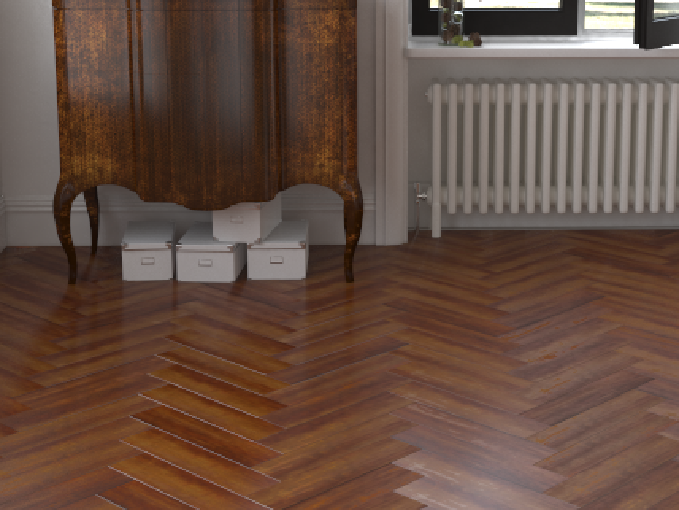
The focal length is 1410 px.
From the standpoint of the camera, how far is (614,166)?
21.9ft

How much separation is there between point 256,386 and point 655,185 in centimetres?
261

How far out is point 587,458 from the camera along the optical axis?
4.12 m

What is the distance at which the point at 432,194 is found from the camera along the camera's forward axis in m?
6.54

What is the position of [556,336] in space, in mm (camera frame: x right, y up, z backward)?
(798, -297, -5180)

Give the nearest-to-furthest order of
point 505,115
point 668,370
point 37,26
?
point 668,370 < point 37,26 < point 505,115

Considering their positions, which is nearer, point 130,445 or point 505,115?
point 130,445

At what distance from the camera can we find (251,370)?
4.87 metres

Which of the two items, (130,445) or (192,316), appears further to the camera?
(192,316)

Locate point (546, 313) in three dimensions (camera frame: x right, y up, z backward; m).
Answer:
(0.80, -0.23, -5.44)

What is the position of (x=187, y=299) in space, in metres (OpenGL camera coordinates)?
(-0.60, -0.17, -5.67)

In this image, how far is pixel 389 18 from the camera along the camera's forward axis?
6174 millimetres

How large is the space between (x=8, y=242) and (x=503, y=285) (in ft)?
7.51

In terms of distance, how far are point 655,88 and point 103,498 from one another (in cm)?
354

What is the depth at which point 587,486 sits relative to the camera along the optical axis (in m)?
3.93

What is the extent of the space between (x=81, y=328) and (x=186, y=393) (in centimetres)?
83

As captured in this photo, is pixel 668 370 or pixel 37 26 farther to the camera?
pixel 37 26

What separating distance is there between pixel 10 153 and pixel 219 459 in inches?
107

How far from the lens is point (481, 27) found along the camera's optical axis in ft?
21.2

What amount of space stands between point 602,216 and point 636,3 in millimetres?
1266

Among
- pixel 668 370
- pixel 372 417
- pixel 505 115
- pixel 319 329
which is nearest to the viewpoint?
pixel 372 417

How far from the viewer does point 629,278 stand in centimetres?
588

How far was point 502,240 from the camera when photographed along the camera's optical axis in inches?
256
